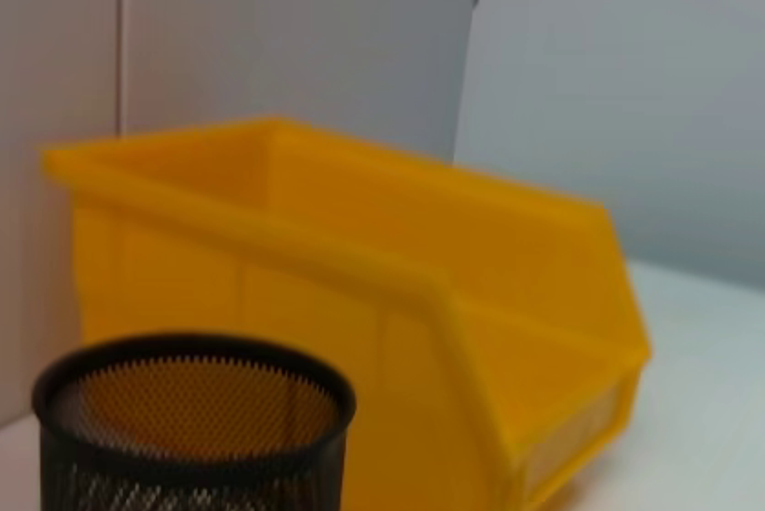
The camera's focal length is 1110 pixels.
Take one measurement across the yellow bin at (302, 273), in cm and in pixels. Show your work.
Physical span ~ 23.9 cm
Opposite edges: (76, 260), (631, 409)
Span in pixels = sqrt((631 - 76)**2 + (409 - 260)**2) = 575 px
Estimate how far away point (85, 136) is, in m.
0.473
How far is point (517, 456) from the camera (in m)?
0.390
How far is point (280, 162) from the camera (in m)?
0.545
